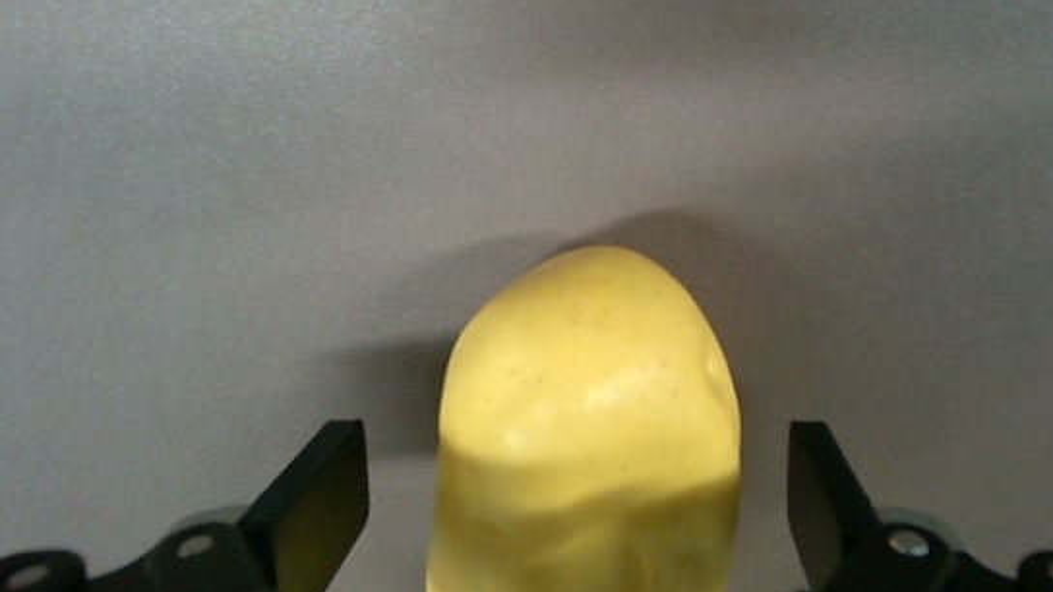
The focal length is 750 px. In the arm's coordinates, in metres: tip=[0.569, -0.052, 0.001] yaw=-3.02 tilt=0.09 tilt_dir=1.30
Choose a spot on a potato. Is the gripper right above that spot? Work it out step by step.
Potato: at (587, 453)
Going straight down, the gripper lands at: (578, 473)
Gap right in the picture ≈ 0.005 m
Gap up in the picture ≈ 0.026 m
Picture right, in the arm's axes = (cos(yaw), sin(yaw)) = (cos(-3.02), sin(-3.02)) = (-0.993, -0.121)
Picture up, in the arm's axes = (-sin(yaw), cos(yaw)) = (0.121, -0.993)
Move = gap right × picture right + gap up × picture up = 0.005 × (-0.993, -0.121) + 0.026 × (0.121, -0.993) = (-0.002, -0.026) m
Target = tip + move = (0.569, -0.052) + (-0.002, -0.026) = (0.567, -0.078) m
Distance to move = √((-0.002)² + (-0.026)²) = 0.026 m
Lined up (within 0.02 m)? 0.026 ≥ 0.02, so no
